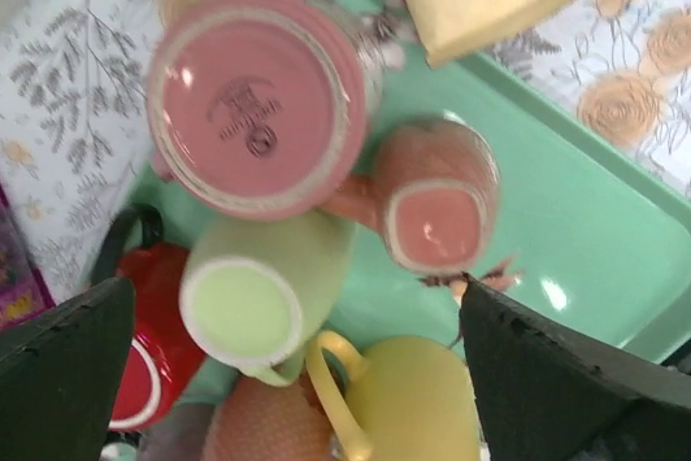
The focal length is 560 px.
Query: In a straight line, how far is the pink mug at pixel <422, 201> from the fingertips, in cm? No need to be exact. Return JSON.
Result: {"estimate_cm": 10}
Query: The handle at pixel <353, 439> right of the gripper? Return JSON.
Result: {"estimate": true}
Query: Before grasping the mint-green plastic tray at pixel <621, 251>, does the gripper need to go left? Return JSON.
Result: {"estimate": false}
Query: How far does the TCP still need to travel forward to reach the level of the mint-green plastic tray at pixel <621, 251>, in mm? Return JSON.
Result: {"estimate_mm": 105}
